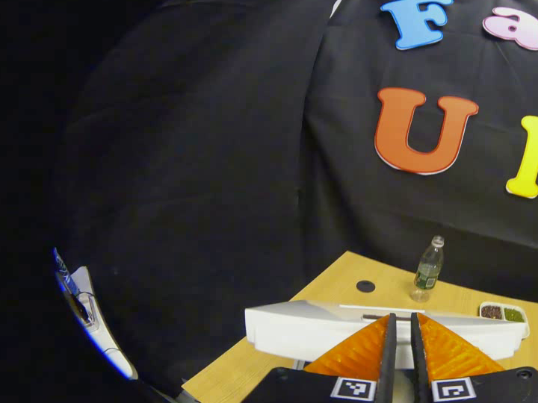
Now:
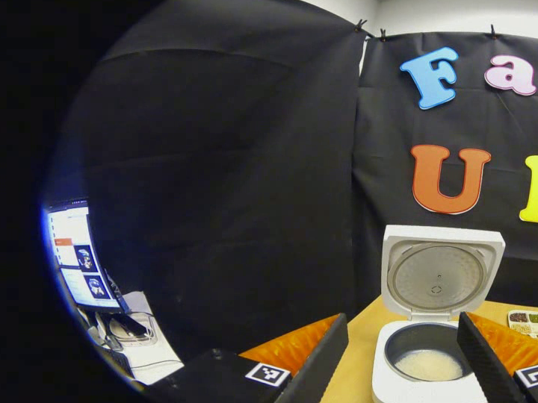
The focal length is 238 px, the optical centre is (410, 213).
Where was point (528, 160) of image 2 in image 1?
[525, 120]
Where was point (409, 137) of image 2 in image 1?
[378, 79]
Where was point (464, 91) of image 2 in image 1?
[455, 35]
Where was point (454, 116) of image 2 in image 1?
[438, 60]
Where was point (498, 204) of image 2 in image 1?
[481, 168]
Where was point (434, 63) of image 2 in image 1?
[423, 5]
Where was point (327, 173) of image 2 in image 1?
[274, 120]
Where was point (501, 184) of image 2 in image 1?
[488, 145]
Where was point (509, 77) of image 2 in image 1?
[512, 29]
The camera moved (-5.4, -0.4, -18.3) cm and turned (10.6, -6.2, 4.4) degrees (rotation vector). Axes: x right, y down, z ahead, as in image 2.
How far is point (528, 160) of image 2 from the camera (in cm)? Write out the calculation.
Match in image 1: (525, 120)
Lens distortion: too large to triangulate
Estimated depth ≈ 82.0 cm
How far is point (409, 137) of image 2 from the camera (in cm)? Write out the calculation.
Match in image 1: (378, 79)
Lens distortion: too large to triangulate
Estimated depth ≈ 95.5 cm
